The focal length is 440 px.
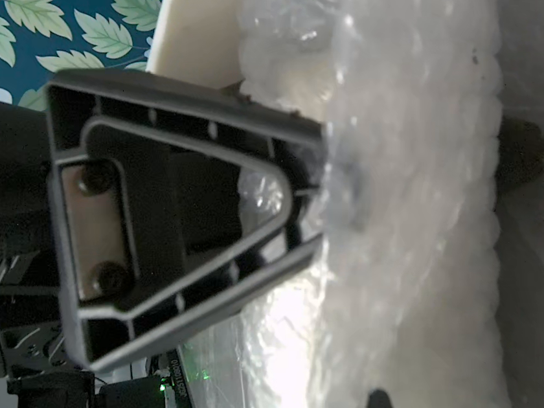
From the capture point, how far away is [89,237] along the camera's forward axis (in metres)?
0.12

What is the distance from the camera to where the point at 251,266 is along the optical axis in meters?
0.10

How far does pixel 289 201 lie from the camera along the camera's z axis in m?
0.09

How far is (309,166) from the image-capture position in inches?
3.27

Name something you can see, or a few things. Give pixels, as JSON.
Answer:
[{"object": "wrap", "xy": [412, 192]}]

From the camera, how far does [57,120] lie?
0.369ft

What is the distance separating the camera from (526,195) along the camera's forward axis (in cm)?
13.3

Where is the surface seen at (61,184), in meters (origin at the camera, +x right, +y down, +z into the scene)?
(-0.048, -0.005, 0.114)

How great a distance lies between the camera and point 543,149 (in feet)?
0.42

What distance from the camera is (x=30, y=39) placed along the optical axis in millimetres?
598

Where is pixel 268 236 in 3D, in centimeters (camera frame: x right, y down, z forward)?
(0.0, 0.6, 9.1)
